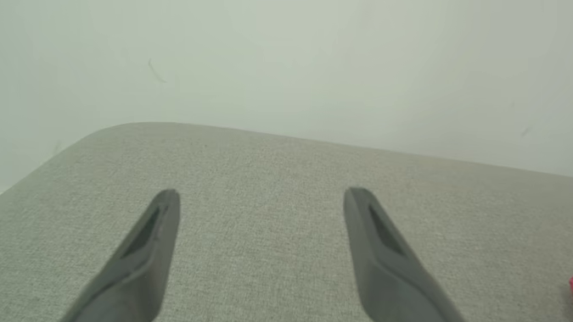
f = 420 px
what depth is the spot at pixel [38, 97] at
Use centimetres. 70.0 centimetres
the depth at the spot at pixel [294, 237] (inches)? 12.3 inches
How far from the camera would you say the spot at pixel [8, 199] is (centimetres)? 35.6 centimetres
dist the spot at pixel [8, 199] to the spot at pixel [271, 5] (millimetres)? 430 millimetres
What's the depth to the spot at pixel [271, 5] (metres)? 0.609 metres
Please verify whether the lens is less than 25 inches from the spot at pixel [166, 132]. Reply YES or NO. YES
